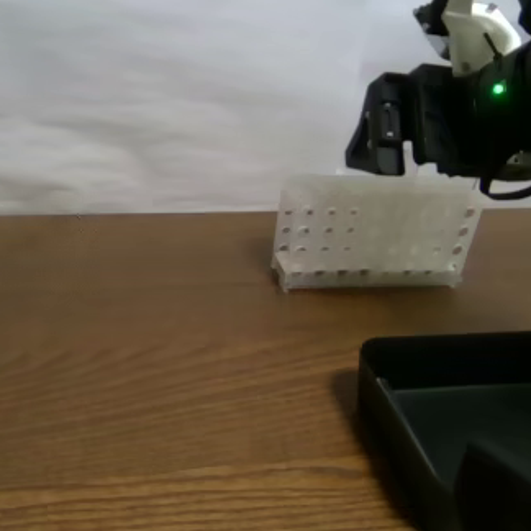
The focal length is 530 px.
* **fingers closest to the tray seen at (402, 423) or the rack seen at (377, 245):** the tray
